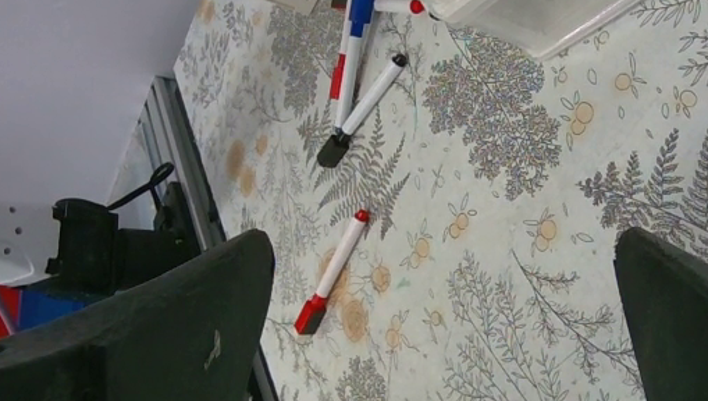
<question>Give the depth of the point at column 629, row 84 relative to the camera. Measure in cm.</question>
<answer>25.9 cm</answer>
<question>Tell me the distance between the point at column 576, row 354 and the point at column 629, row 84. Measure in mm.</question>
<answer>127 mm</answer>
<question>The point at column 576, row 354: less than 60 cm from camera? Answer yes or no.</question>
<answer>yes</answer>
